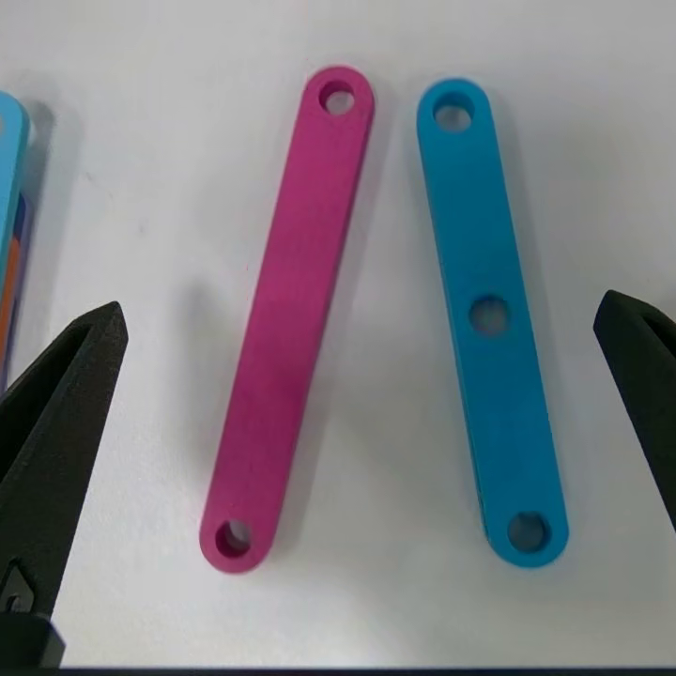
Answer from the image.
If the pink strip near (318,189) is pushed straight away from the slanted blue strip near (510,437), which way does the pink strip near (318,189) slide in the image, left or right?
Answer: left
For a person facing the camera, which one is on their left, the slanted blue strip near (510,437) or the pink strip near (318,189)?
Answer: the slanted blue strip
